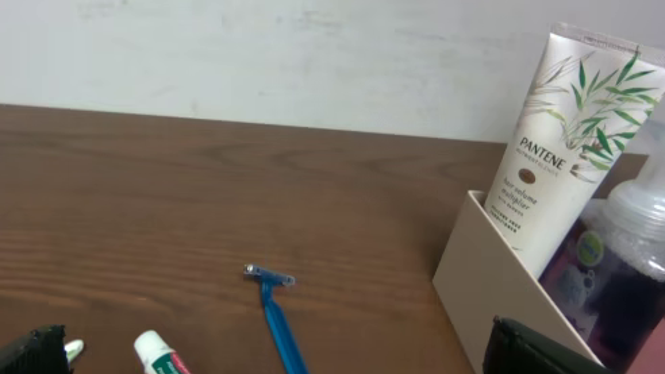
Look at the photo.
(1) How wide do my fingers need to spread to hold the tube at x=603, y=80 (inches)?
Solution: The real width of the tube at x=603, y=80 is roughly 2.2 in.
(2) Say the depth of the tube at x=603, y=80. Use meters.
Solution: In this image, the depth of the tube at x=603, y=80 is roughly 0.233 m.
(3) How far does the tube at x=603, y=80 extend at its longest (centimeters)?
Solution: Judging from the image, the tube at x=603, y=80 is about 12.5 cm long.
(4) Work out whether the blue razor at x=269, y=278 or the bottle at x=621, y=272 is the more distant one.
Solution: Out of the blue razor at x=269, y=278 and the bottle at x=621, y=272, the one further from the camera is the blue razor.
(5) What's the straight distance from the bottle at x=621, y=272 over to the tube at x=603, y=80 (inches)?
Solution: The real-world distance between the bottle at x=621, y=272 and the tube at x=603, y=80 is approximately 4.5 in.
